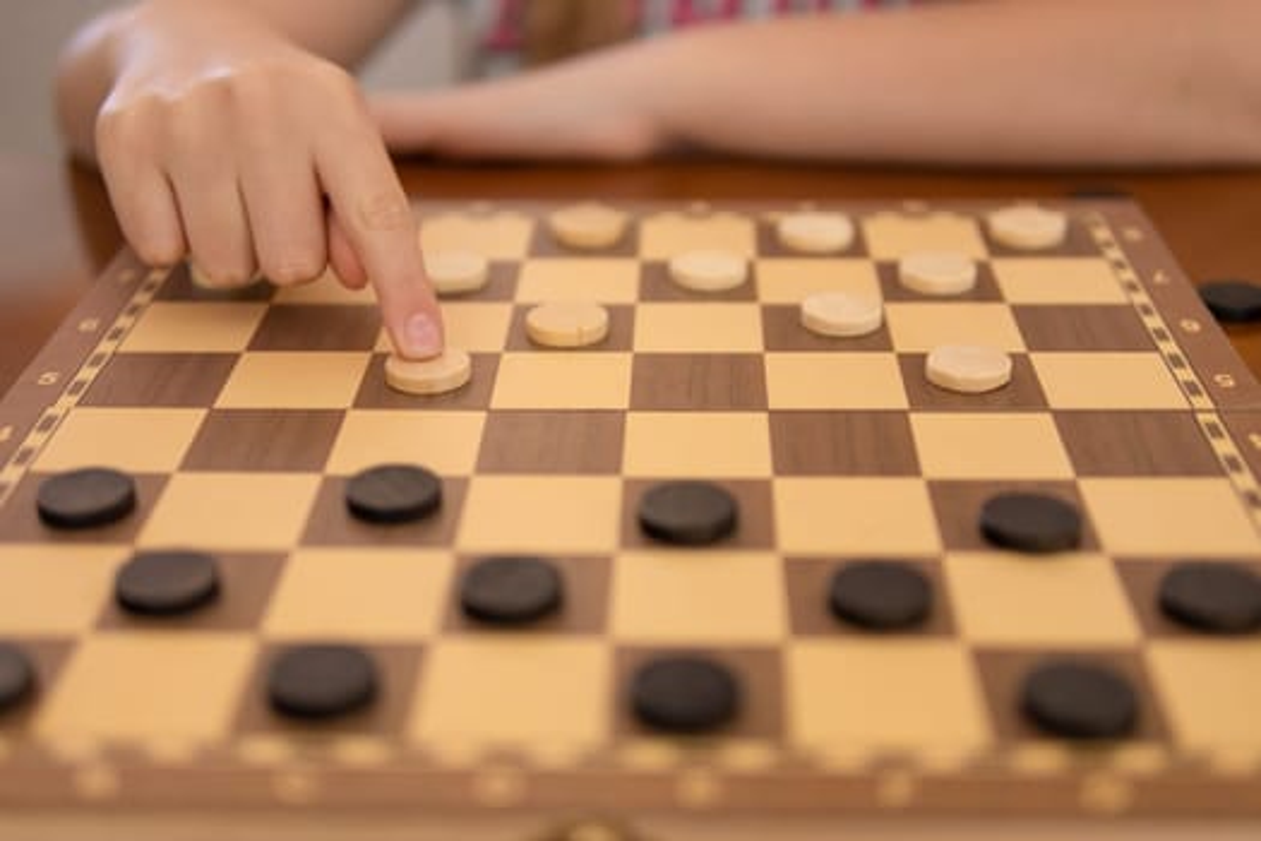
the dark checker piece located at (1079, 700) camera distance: 45.5 cm.
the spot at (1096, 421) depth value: 56.7 cm.
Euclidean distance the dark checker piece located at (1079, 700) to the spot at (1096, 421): 12.7 cm.
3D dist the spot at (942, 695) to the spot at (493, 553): 10.7 cm.
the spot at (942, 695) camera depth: 46.4 cm.
